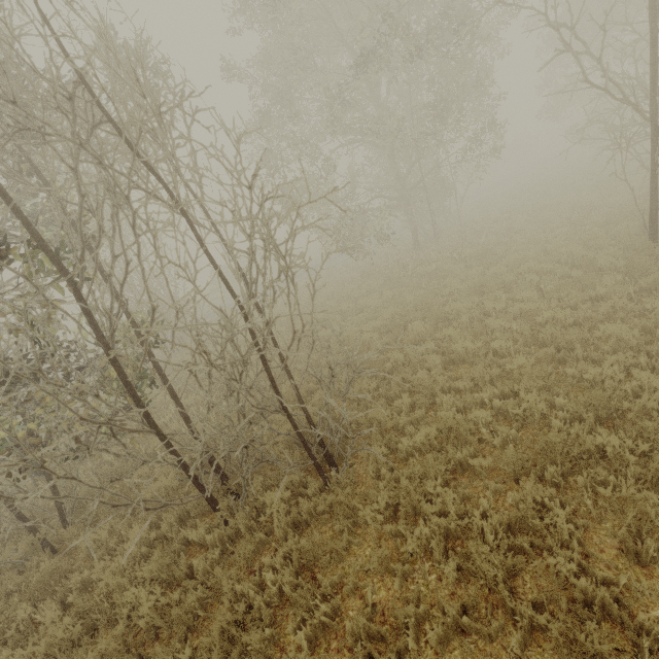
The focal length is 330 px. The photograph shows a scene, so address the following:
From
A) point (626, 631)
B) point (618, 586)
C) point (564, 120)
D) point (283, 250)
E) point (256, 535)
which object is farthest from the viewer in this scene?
point (564, 120)

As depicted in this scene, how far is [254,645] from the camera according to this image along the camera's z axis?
374 cm

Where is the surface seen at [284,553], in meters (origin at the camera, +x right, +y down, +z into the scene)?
(-0.65, 3.26, 4.79)

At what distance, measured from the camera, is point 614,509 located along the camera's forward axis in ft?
13.0

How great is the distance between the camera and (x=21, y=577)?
18.8 ft

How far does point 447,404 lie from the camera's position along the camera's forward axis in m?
6.29

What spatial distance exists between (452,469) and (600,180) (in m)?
19.4

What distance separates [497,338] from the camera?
25.7 ft

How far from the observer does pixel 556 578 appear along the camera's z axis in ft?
11.1

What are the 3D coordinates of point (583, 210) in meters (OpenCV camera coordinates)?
(9.95, -4.66, 12.91)

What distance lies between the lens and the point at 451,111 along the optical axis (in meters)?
13.9

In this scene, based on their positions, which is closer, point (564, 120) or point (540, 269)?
point (540, 269)

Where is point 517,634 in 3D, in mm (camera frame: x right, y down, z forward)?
(1771, 2877, 3105)

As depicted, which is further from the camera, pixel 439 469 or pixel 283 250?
pixel 283 250

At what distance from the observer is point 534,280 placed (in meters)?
9.41

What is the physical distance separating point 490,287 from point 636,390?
5.58 m

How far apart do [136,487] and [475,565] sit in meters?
7.34

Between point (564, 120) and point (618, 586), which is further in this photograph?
point (564, 120)

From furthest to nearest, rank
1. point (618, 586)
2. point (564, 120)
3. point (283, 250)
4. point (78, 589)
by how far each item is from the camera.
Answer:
point (564, 120) > point (283, 250) > point (78, 589) > point (618, 586)

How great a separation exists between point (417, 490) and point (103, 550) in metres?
6.01

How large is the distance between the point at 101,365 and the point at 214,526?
157 inches

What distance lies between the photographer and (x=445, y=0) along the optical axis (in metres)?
12.4

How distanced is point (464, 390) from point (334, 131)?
39.7 ft
